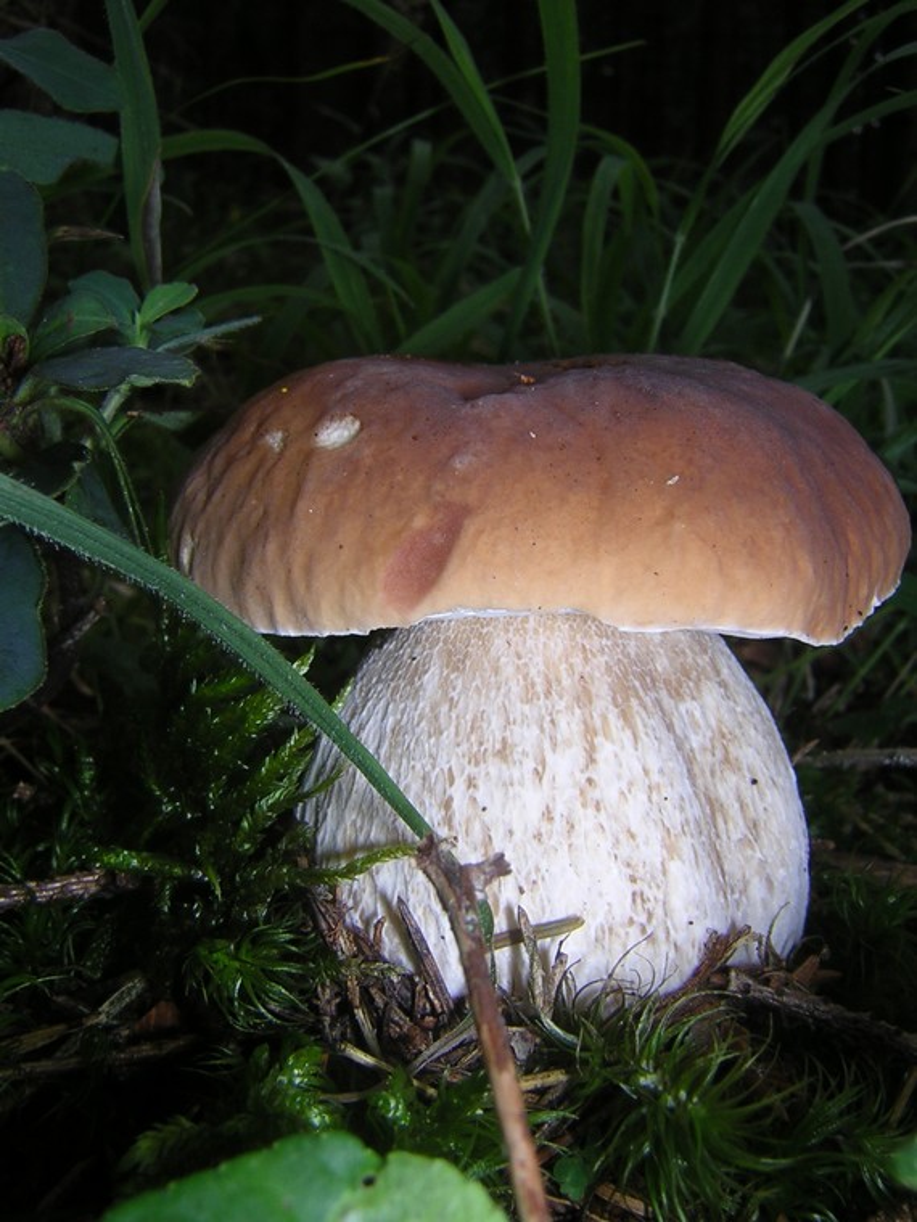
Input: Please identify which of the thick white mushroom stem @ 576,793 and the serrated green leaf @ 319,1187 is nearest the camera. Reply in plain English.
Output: Going with the serrated green leaf.
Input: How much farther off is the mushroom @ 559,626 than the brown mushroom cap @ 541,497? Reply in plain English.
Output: 3.9 centimetres more distance.
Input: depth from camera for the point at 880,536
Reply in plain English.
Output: It's roughly 27.0 centimetres from the lens.
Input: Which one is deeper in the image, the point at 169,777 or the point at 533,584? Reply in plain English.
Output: It would be the point at 169,777.
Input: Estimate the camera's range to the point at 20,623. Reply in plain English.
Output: The camera is 23.7 centimetres from the point at 20,623.
